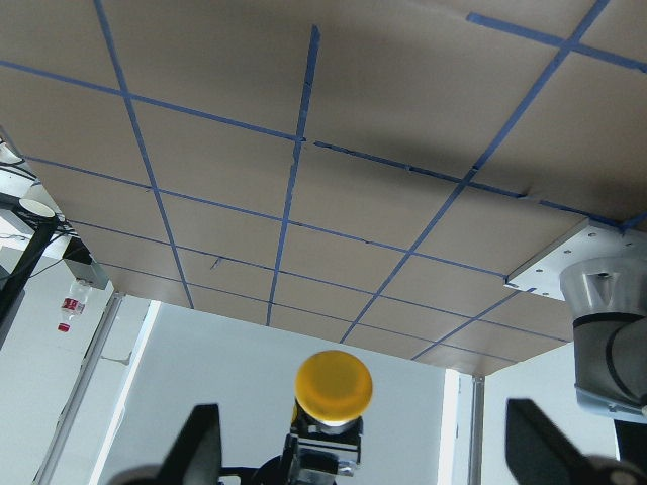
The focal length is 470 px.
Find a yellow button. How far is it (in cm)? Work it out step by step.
Position in the image: (334, 384)
Opposite edges: (295, 388), (371, 388)
Apparent size = 371 − 295 = 76 px
Real size ≈ 4.8 cm
Distance = focal length × real size / apparent size = 470 × 4.8 / 76 = 29.7 cm
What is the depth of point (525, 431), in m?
0.13
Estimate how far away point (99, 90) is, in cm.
63.6
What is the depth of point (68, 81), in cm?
63.1
